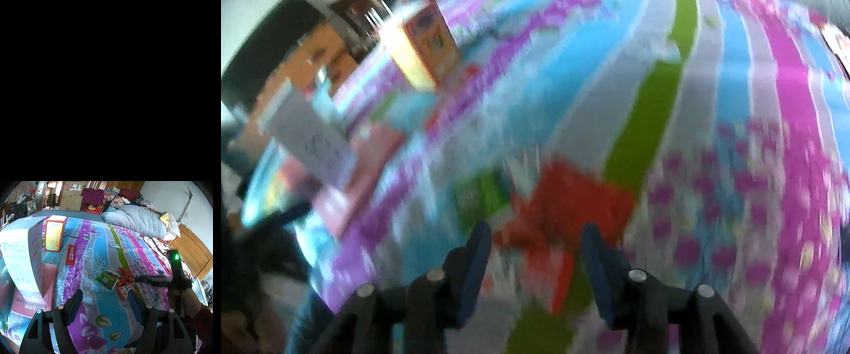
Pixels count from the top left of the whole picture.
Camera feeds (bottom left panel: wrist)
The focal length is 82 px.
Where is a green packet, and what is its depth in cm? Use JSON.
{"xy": [107, 279], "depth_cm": 28.8}
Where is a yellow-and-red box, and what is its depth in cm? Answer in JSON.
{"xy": [54, 234], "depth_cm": 24.4}
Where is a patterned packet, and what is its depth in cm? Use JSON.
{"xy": [114, 246], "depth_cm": 49.7}
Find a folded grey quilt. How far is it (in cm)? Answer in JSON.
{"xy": [134, 220], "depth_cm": 83.0}
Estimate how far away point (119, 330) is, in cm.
17.9
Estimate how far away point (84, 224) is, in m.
0.605
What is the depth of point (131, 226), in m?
0.854
